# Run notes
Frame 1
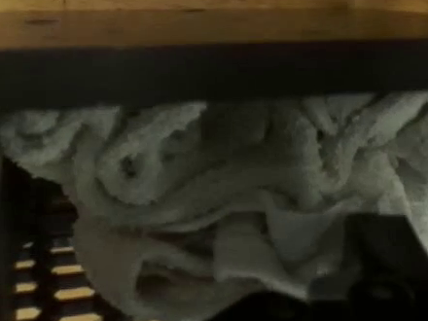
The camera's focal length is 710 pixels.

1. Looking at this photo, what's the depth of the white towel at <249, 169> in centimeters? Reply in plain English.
The distance between the lens and the white towel at <249, 169> is 17.2 centimetres.
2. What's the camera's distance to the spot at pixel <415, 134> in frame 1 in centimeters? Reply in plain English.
The spot at pixel <415, 134> in frame 1 lies at roughly 18.0 centimetres from the camera.
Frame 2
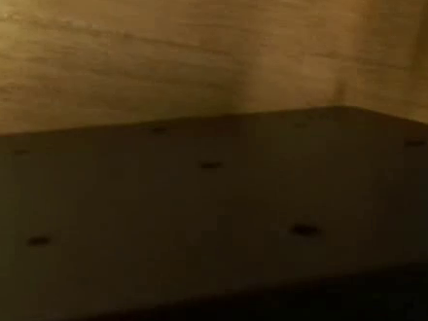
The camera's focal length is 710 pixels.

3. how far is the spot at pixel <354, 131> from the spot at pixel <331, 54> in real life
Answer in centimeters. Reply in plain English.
The 3D distance between the spot at pixel <331, 54> and the spot at pixel <354, 131> comes to 4.9 centimetres.
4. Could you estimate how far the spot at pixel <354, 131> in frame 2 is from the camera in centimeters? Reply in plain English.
The depth of the spot at pixel <354, 131> in frame 2 is 18.5 centimetres.
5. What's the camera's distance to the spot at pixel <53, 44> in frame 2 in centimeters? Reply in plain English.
Seen from the camera, the spot at pixel <53, 44> in frame 2 lies at a depth of 20.2 centimetres.
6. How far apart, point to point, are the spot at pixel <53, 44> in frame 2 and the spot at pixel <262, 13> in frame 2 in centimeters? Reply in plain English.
Going straight from the spot at pixel <53, 44> in frame 2 to the spot at pixel <262, 13> in frame 2 covers 6.3 centimetres.
